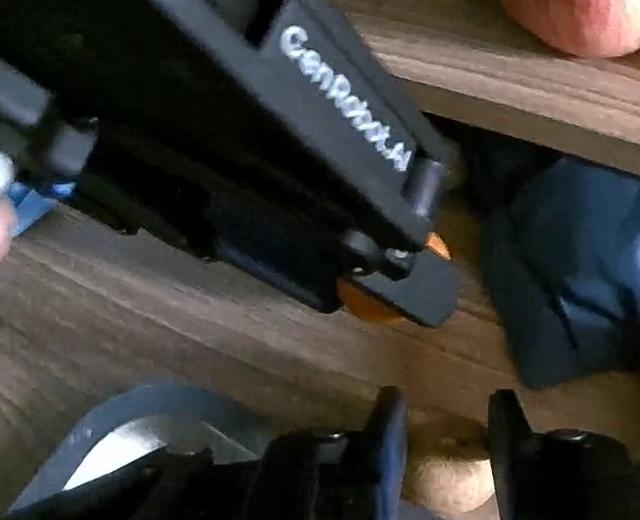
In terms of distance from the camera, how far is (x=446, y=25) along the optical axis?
20.6cm

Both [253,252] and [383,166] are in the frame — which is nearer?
[383,166]

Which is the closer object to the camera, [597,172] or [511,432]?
[511,432]

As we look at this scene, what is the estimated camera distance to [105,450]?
0.18 m

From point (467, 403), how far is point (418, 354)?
0.076ft

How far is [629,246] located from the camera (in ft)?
0.57

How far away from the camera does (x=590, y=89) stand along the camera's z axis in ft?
0.58

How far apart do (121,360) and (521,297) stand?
136 millimetres

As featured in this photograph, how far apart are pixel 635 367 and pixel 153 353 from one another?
0.16 meters

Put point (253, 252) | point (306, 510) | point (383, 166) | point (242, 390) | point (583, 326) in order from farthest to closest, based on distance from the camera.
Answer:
point (242, 390) → point (583, 326) → point (253, 252) → point (383, 166) → point (306, 510)

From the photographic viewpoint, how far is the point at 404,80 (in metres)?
0.19

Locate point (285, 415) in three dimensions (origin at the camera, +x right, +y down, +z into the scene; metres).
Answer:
(-0.011, 0.047, 0.199)

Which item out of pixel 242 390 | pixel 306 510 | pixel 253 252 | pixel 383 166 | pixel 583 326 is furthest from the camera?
pixel 242 390

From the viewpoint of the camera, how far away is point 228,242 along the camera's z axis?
0.541 feet

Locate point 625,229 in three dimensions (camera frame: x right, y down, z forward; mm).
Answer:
(86, -9, 173)

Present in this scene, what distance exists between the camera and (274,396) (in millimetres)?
203

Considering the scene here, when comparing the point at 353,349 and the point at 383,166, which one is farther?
the point at 353,349

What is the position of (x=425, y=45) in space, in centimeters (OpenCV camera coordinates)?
(3.2, -6.8, 20.1)

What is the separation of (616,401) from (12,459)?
19.8 cm

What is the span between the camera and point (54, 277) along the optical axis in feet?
0.82

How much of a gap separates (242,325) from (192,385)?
0.04 m

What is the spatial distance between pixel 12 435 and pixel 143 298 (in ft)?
0.23

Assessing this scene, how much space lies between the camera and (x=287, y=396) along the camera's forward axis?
8.00 inches
